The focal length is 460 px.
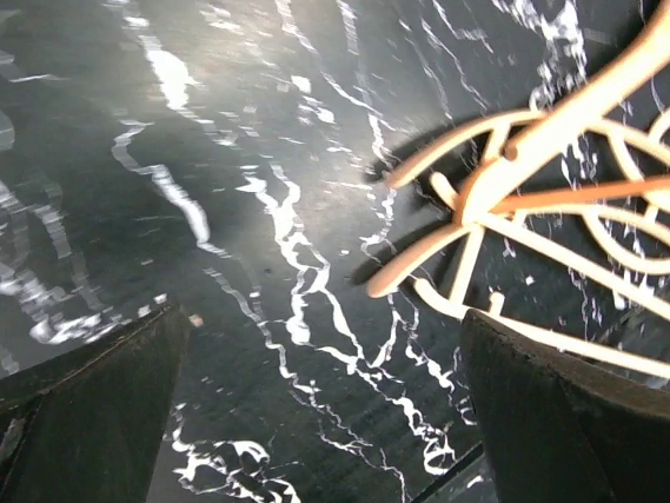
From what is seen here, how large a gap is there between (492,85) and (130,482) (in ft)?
0.94

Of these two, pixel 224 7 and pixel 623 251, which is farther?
pixel 623 251

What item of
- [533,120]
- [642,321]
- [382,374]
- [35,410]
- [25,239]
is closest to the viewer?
[35,410]

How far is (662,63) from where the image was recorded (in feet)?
1.09

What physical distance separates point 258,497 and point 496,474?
248 mm

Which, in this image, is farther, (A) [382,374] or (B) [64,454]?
(A) [382,374]

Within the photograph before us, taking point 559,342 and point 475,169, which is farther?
point 559,342

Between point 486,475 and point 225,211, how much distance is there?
0.31 metres

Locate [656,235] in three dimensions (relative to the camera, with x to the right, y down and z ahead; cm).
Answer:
(26.0, -1.3, 37.5)

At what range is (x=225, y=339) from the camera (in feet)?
0.91

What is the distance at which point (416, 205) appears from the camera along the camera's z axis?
0.975 feet

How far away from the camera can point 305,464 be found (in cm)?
32.1

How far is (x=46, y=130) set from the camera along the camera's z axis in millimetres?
220

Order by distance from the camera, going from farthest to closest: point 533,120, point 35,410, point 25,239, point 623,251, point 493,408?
point 623,251, point 533,120, point 25,239, point 493,408, point 35,410

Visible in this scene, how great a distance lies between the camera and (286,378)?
0.979 feet

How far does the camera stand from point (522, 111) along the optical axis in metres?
0.31

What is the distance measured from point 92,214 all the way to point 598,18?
336 mm

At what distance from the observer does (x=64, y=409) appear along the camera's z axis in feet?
0.26

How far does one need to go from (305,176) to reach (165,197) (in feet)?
0.26

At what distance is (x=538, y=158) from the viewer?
0.28 meters

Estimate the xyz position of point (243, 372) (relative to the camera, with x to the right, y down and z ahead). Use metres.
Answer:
(-0.058, 0.076, 0.287)

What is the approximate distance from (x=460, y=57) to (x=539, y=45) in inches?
2.32

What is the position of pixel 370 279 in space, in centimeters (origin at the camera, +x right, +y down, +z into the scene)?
(2.3, 1.8, 30.0)
